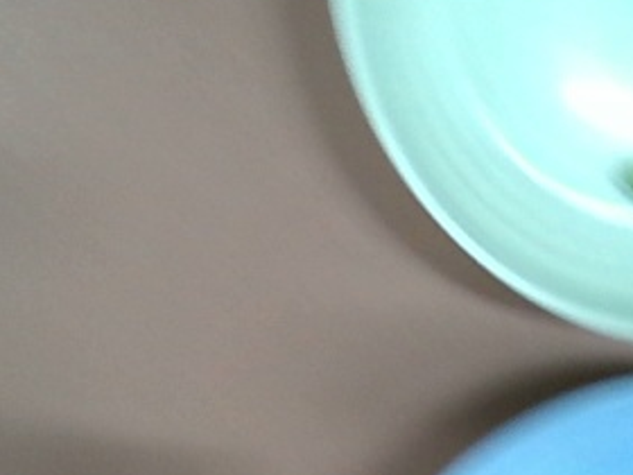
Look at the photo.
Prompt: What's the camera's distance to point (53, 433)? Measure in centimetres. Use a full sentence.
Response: In this image, the depth of point (53, 433) is roughly 24.2 centimetres.

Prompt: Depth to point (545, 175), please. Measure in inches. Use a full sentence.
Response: Along the camera's viewing axis, point (545, 175) is 9.3 inches out.

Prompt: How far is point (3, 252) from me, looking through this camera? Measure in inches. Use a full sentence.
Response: Point (3, 252) sits 9.4 inches from the camera.

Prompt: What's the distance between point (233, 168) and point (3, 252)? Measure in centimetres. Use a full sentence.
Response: Point (3, 252) lies at a distance from point (233, 168) of about 6.4 centimetres.

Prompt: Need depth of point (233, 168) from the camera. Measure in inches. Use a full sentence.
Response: Point (233, 168) has a depth from the camera of 9.5 inches.

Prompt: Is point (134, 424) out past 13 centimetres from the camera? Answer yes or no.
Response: Yes

